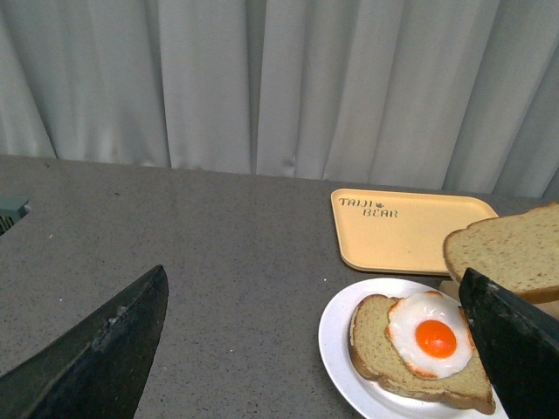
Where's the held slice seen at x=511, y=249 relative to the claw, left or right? right
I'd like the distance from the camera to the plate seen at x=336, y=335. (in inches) 15
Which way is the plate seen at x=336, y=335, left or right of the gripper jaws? right
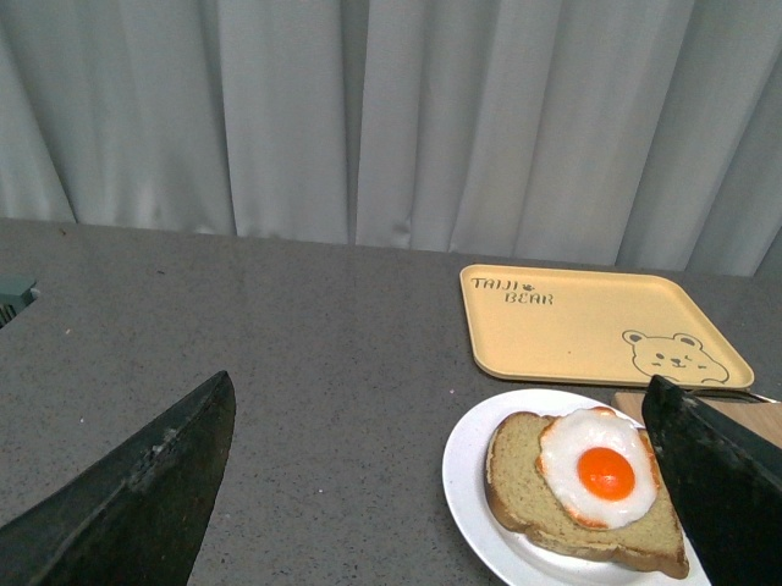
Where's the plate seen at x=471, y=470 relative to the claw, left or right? right
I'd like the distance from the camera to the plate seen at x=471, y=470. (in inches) 16
